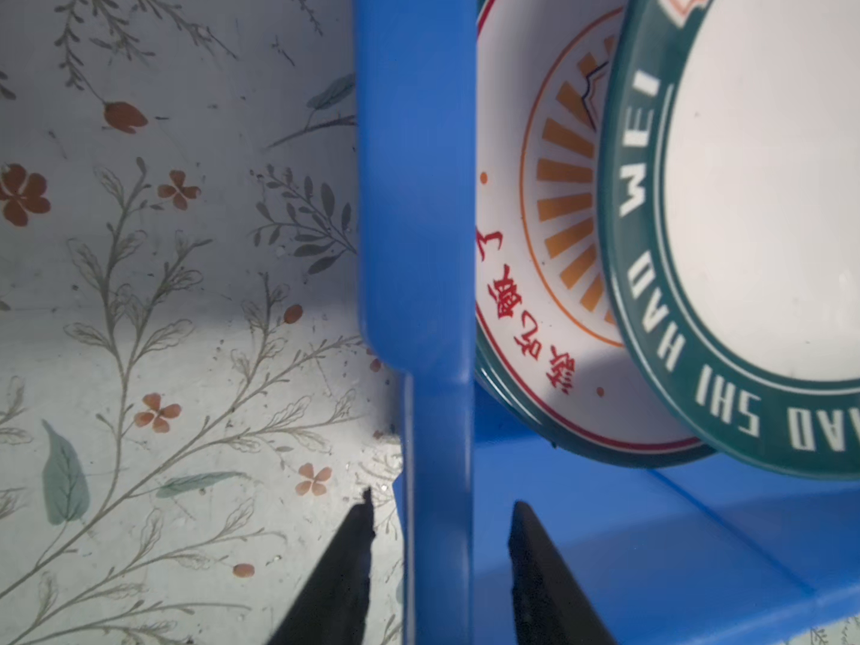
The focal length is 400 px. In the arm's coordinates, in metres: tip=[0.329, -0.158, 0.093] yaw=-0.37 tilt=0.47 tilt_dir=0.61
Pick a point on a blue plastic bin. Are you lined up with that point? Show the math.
Blue plastic bin: pixel (750, 581)
Going straight down, the gripper lands at: (434, 529)
Error right in the picture ~ 0.092 m
Error up in the picture ~ -0.028 m
Picture right, in the arm's axes = (cos(yaw), sin(yaw)) = (cos(-0.37), sin(-0.37)) = (0.932, -0.362)
Picture up, in the arm's axes = (-sin(yaw), cos(yaw)) = (0.362, 0.932)
Move = error right * picture right + error up * picture up = 0.092 * (0.932, -0.362) + (-0.028) * (0.362, 0.932) = (0.076, -0.059) m
Goal = tip + move = (0.329, -0.158) + (0.076, -0.059) = (0.405, -0.217) m
Distance to move = sqrt(0.076**2 + (-0.059)**2) = 0.096 m
Lined up (within 0.02 m)? 0.096 >= 0.02, so no
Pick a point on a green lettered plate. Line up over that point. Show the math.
Green lettered plate: pixel (805, 202)
Going straight down, the gripper lands at: (434, 529)
Error right in the picture ~ 0.108 m
Error up in the picture ~ 0.073 m
Picture right, in the arm's axes = (cos(yaw), sin(yaw)) = (cos(-0.37), sin(-0.37)) = (0.932, -0.362)
Picture up, in the arm's axes = (-sin(yaw), cos(yaw)) = (0.362, 0.932)
Move = error right * picture right + error up * picture up = 0.108 * (0.932, -0.362) + 0.073 * (0.362, 0.932) = (0.127, 0.029) m
Goal = tip + move = (0.329, -0.158) + (0.127, 0.029) = (0.456, -0.129) m
Distance to move = sqrt(0.127**2 + 0.029**2) = 0.130 m
Lined up before moving (within 0.02 m)? 0.130 >= 0.02, so no
